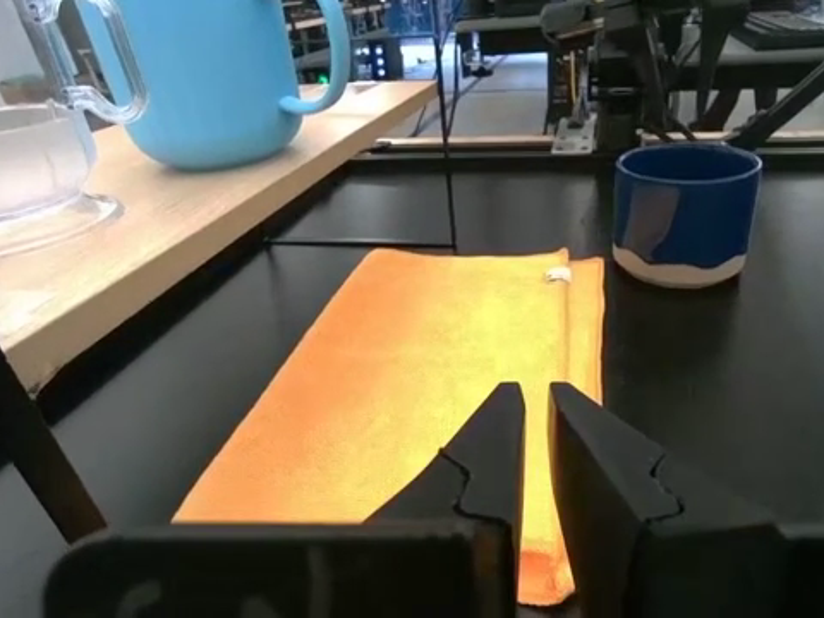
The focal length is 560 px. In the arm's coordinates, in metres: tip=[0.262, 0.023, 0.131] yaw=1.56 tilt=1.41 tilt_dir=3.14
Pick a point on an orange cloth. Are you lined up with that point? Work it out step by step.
Orange cloth: pixel (436, 327)
Going straight down, the gripper lands: below the picture
Gap right in the picture ≈ -0.053 m
Gap up in the picture ≈ 0.249 m
Picture right, in the arm's axes = (cos(yaw), sin(yaw)) = (cos(1.56), sin(1.56)) = (0.011, 1.000)
Picture up, in the arm's axes = (-sin(yaw), cos(yaw)) = (-1.000, 0.011)
Move = gap right × picture right + gap up × picture up = -0.053 × (0.011, 1.000) + 0.249 × (-1.000, 0.011) = (-0.250, -0.050) m
Goal = tip + move = (0.262, 0.023) + (-0.250, -0.050) = (0.012, -0.027) m
Distance to move = √((-0.250)² + (-0.050)²) = 0.255 m
Lined up (within 0.02 m)? 0.255 ≥ 0.02, so no
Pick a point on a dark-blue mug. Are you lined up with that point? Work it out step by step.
Dark-blue mug: pixel (704, 199)
Going straight down, the gripper lands: below the picture
Gap right in the picture ≈ 0.140 m
Gap up in the picture ≈ 0.292 m
Picture right, in the arm's axes = (cos(yaw), sin(yaw)) = (cos(1.56), sin(1.56)) = (0.011, 1.000)
Picture up, in the arm's axes = (-sin(yaw), cos(yaw)) = (-1.000, 0.011)
Move = gap right × picture right + gap up × picture up = 0.140 × (0.011, 1.000) + 0.292 × (-1.000, 0.011) = (-0.290, 0.143) m
Goal = tip + move = (0.262, 0.023) + (-0.290, 0.143) = (-0.028, 0.166) m
Distance to move = √((-0.290)² + 0.143²) = 0.323 m
Lined up (within 0.02 m)? 0.323 ≥ 0.02, so no
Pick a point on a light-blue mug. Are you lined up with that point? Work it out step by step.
Light-blue mug: pixel (218, 121)
Going straight down, the gripper lands: below the picture
Gap right in the picture ≈ -0.128 m
Gap up in the picture ≈ 0.170 m
Picture right, in the arm's axes = (cos(yaw), sin(yaw)) = (cos(1.56), sin(1.56)) = (0.011, 1.000)
Picture up, in the arm's axes = (-sin(yaw), cos(yaw)) = (-1.000, 0.011)
Move = gap right × picture right + gap up × picture up = -0.128 × (0.011, 1.000) + 0.170 × (-1.000, 0.011) = (-0.171, -0.126) m
Goal = tip + move = (0.262, 0.023) + (-0.171, -0.126) = (0.091, -0.103) m
Distance to move = √((-0.171)² + (-0.126)²) = 0.212 m
Lined up (within 0.02 m)? 0.212 ≥ 0.02, so no
